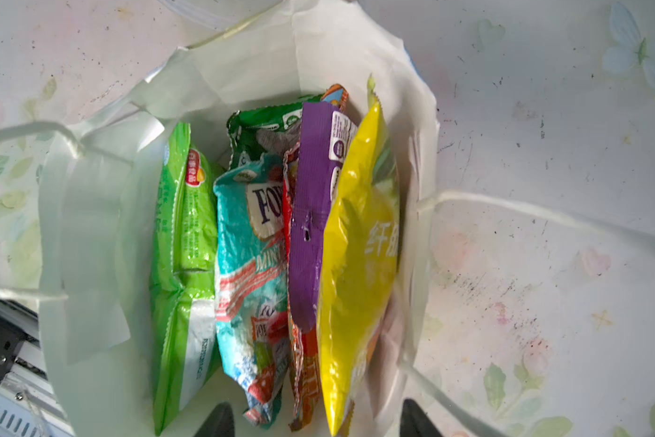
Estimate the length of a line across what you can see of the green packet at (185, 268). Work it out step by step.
True size ≈ 16.3 cm
Endpoints: (184, 406), (187, 123)
Apparent size = √((187 - 184)² + (406 - 123)²) = 283 px
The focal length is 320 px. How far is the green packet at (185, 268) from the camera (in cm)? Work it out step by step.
Depth = focal length · true size / apparent size = 320 · 16.3 / 283 = 18.4 cm
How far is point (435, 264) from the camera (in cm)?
39.4
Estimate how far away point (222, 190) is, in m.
0.16
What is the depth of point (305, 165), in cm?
20.4
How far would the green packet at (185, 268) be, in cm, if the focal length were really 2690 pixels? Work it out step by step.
Depth = focal length · true size / apparent size = 2690 · 16.3 / 283 = 154.9 cm
